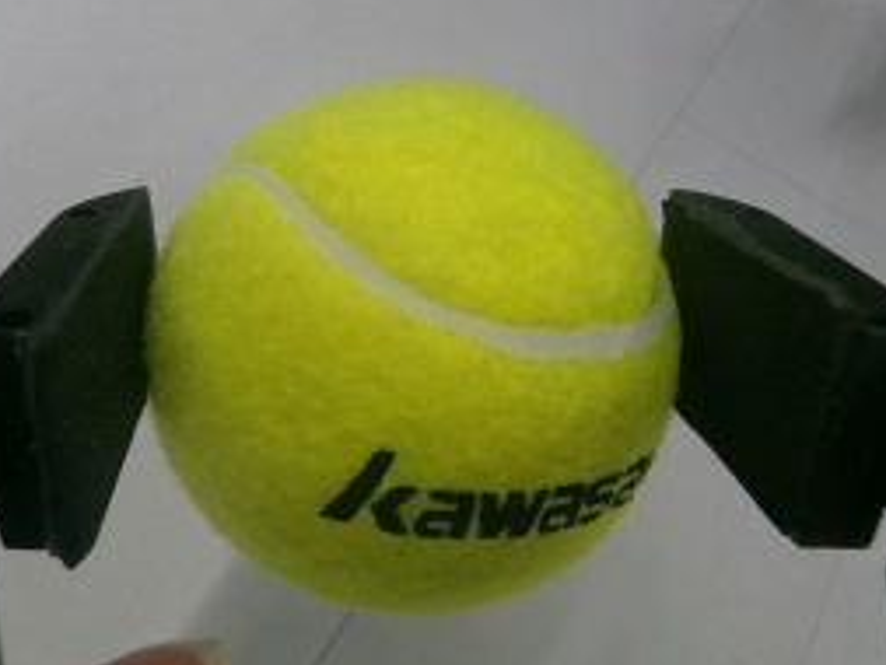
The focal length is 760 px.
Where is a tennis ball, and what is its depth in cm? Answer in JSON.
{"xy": [411, 348], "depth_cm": 6.4}
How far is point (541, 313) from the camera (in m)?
0.066
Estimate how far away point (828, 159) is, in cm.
25.6
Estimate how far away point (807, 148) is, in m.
0.257
